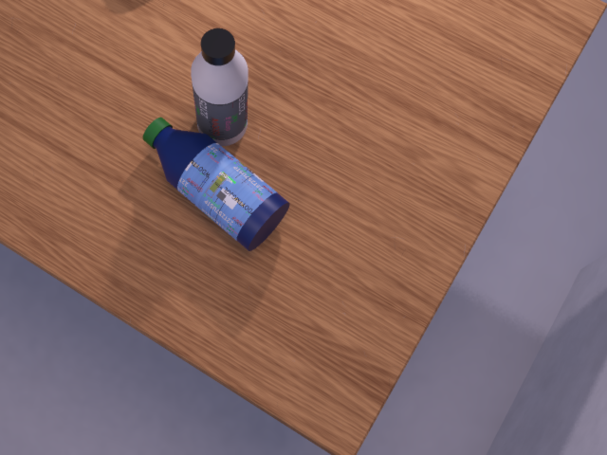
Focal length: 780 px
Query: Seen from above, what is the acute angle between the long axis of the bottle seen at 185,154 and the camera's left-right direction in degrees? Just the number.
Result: 41
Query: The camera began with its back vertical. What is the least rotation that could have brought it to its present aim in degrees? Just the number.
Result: 71
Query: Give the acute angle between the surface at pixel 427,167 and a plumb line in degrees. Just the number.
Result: 90
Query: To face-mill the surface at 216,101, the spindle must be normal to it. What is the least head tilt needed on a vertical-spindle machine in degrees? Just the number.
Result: 90
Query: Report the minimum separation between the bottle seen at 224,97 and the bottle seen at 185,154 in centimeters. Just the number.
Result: 0.7
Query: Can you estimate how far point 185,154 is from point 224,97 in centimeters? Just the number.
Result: 7.1
